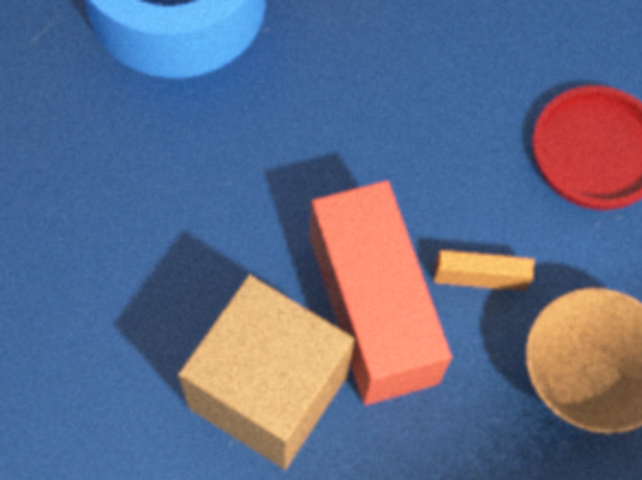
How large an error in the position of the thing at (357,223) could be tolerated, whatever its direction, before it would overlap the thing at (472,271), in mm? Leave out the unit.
18
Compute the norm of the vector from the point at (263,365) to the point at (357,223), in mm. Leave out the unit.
103
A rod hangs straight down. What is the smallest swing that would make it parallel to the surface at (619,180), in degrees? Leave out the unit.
90
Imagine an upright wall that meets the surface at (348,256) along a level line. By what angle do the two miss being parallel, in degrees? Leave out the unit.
90
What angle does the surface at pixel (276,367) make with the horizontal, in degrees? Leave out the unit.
0
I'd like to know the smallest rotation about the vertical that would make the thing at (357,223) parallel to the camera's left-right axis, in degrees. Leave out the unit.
73
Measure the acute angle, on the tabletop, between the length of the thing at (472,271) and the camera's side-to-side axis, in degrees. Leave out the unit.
5
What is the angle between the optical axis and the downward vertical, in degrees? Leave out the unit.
24
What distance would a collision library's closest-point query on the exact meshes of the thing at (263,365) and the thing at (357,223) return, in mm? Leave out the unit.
5
